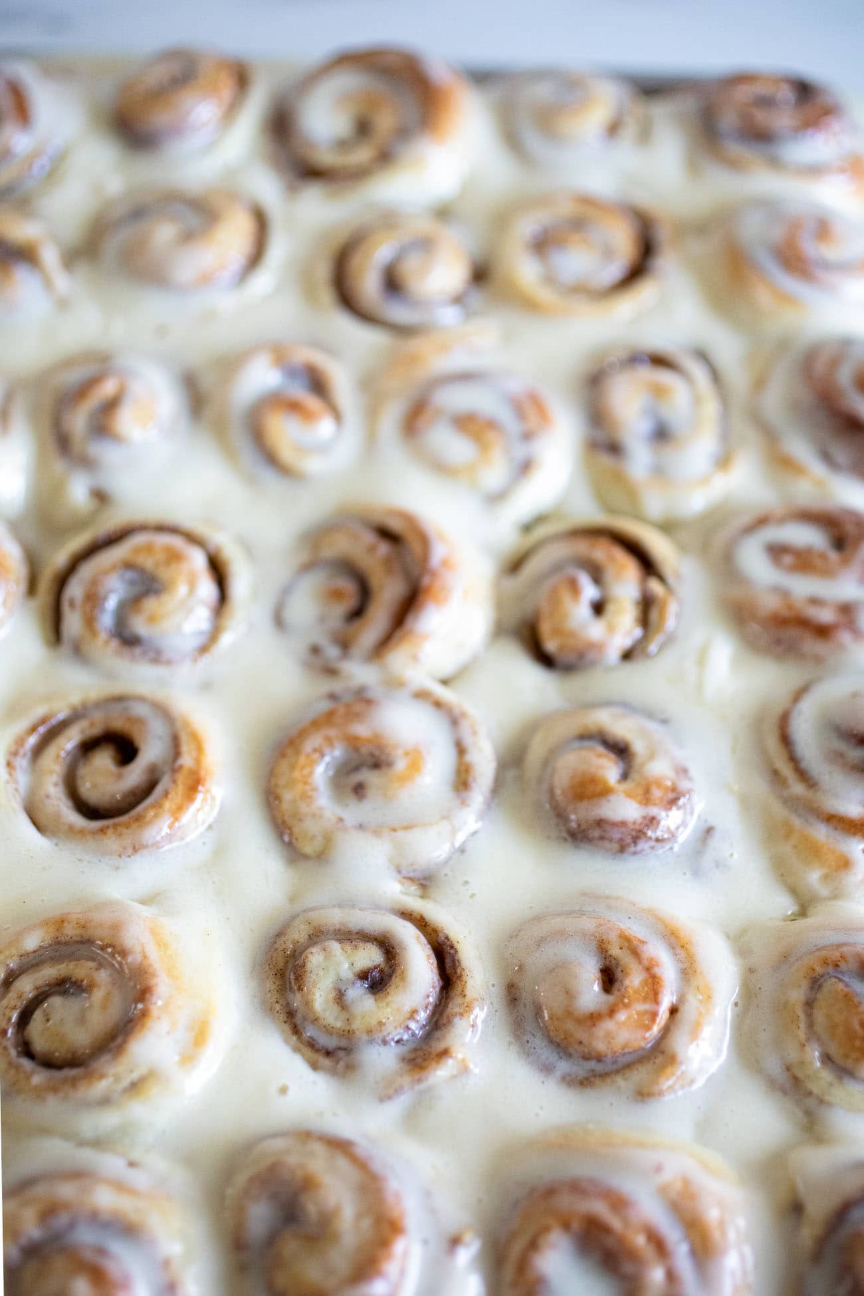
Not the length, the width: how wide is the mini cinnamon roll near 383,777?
about 5.3cm

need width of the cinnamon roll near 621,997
about 5.0cm

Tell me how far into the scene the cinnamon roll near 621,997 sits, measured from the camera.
about 42.2cm

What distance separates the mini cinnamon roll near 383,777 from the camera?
about 45.6cm

